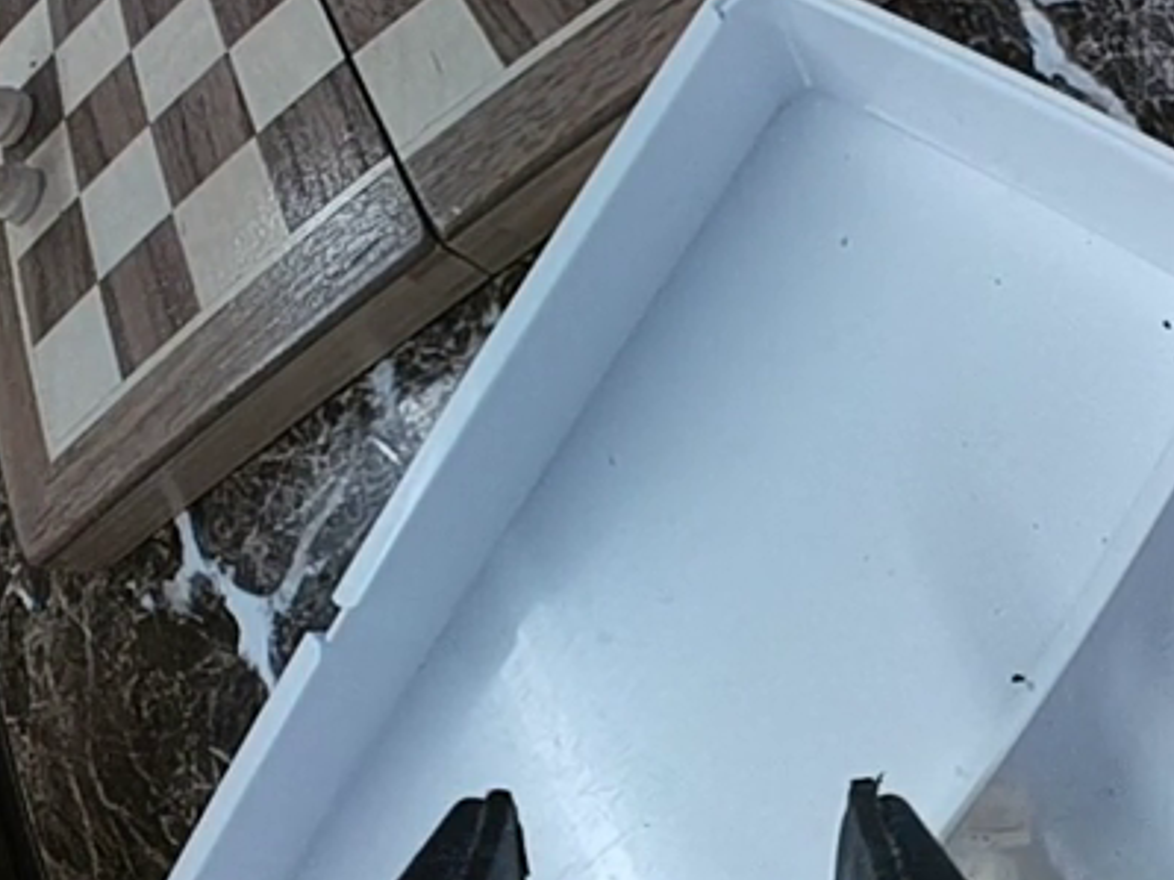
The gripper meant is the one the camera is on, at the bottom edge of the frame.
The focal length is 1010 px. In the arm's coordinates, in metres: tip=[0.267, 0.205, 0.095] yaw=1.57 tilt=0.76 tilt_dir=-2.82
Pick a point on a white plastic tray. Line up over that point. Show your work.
White plastic tray: at (895, 389)
Spot straight below the gripper: (814, 738)
Error right in the image ≈ 0.017 m
Error up in the image ≈ 0.062 m
Image right, in the arm's axes = (cos(yaw), sin(yaw)) = (cos(1.57), sin(1.57)) = (0.001, 1.000)
Image up, in the arm's axes = (-sin(yaw), cos(yaw)) = (-1.000, 0.001)
Move = error right × image right + error up × image up = 0.017 × (0.001, 1.000) + 0.062 × (-1.000, 0.001) = (-0.062, 0.017) m
Goal = tip + move = (0.267, 0.205) + (-0.062, 0.017) = (0.205, 0.222) m
Length of the move = √((-0.062)² + 0.017²) = 0.064 m
Lined up before moving (within 0.02 m)? 0.064 ≥ 0.02, so no
